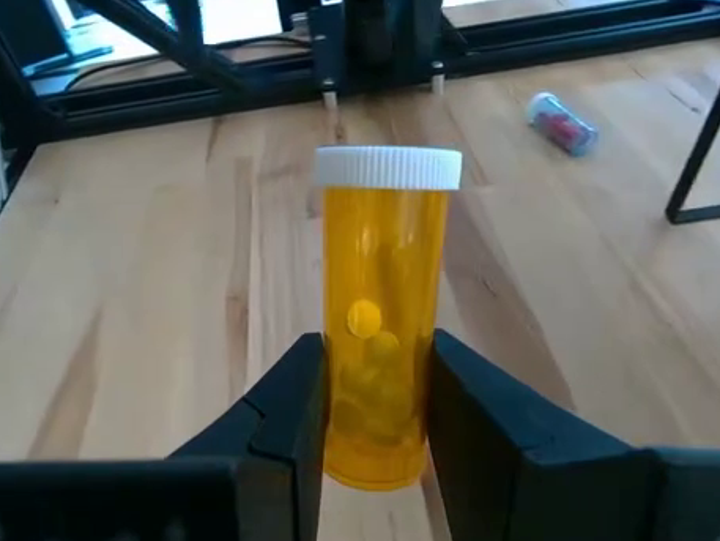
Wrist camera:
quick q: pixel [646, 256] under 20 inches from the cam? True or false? True
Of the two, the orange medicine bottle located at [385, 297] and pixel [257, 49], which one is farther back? Pixel [257, 49]
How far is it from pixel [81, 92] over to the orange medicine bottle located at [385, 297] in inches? 22.4 inches
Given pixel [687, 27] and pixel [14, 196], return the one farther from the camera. Pixel [687, 27]
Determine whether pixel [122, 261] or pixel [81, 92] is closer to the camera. Pixel [122, 261]
